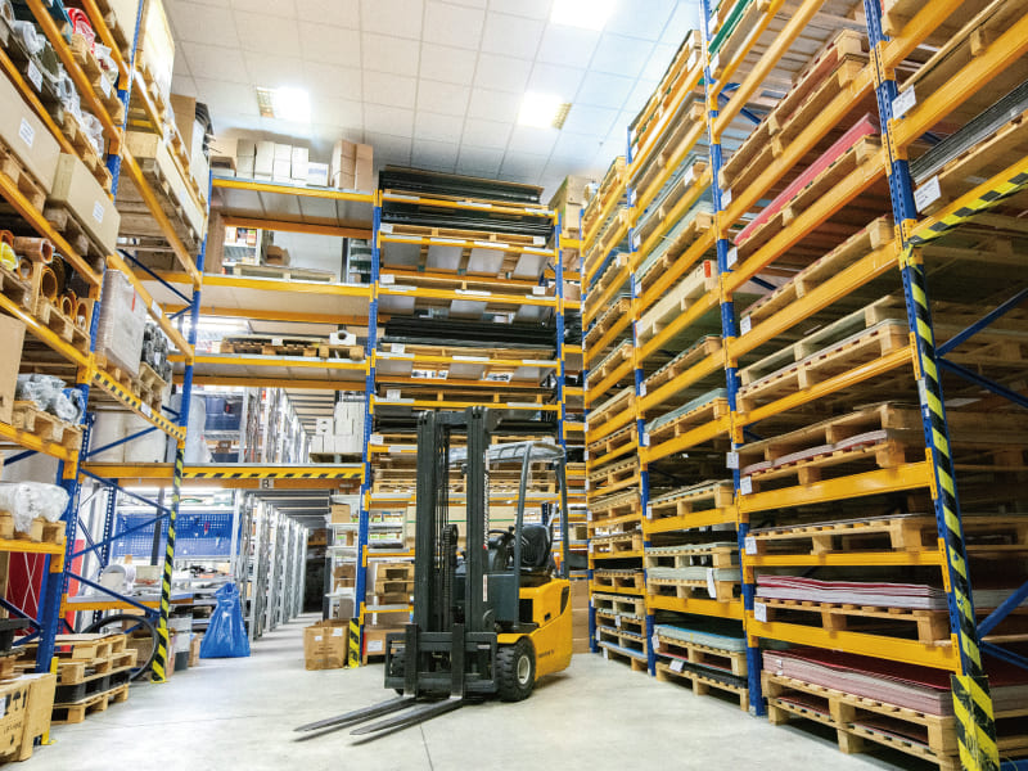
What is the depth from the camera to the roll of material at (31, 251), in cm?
444.5
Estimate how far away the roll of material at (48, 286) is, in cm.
491.8
